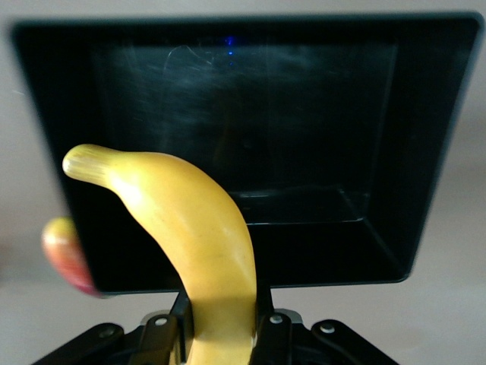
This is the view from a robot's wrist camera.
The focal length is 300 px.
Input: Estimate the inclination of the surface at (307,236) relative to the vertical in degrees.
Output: 3 deg
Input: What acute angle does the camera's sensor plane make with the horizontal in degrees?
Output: 26 deg
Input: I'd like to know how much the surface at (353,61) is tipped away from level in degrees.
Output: 1 deg
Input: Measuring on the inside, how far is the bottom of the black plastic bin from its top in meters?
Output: 0.102 meters
